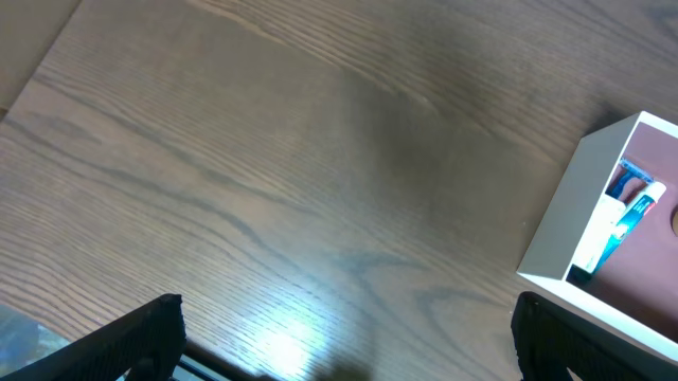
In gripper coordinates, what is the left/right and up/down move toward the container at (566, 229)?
230 mm right, 117 mm down
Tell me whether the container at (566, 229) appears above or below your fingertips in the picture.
above
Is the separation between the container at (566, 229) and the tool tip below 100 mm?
no
